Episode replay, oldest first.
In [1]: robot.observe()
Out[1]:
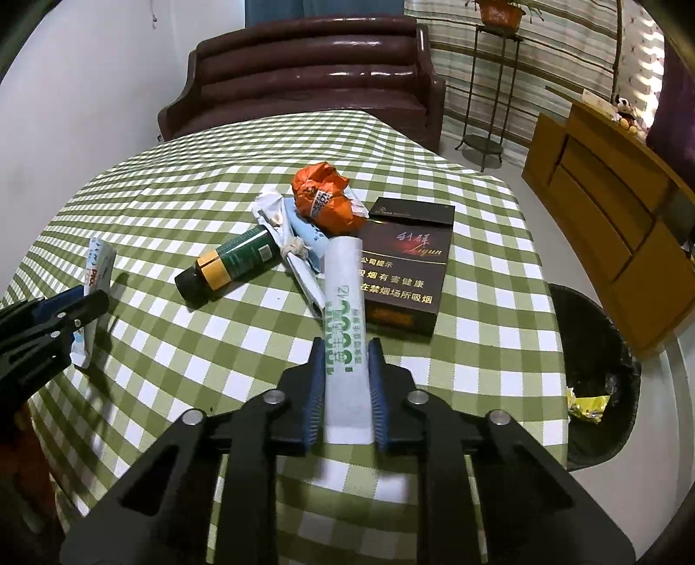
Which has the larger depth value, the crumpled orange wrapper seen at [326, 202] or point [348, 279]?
The crumpled orange wrapper seen at [326, 202].
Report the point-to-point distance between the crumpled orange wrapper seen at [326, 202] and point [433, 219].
69 millimetres.
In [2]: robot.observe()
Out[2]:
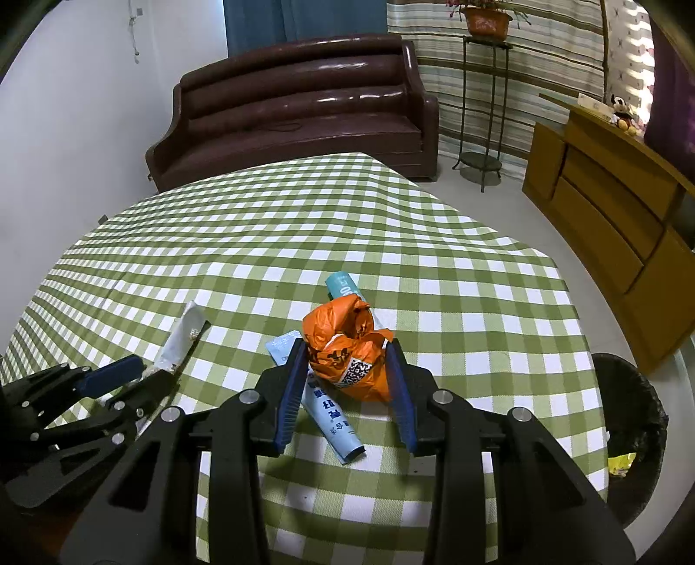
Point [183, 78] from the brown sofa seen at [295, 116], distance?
1070 millimetres.
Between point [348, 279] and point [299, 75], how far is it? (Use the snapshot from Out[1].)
2037 millimetres.
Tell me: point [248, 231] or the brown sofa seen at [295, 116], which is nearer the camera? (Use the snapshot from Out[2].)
Point [248, 231].
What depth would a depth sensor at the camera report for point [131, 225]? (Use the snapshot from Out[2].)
366 millimetres.
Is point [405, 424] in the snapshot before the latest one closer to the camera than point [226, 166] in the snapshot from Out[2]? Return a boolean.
True
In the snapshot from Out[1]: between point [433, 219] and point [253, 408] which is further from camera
Point [433, 219].
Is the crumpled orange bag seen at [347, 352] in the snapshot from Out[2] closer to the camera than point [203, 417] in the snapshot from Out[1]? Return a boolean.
False
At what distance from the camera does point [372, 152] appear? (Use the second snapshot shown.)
1403 millimetres.
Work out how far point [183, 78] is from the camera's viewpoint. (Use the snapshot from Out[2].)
1355 millimetres.
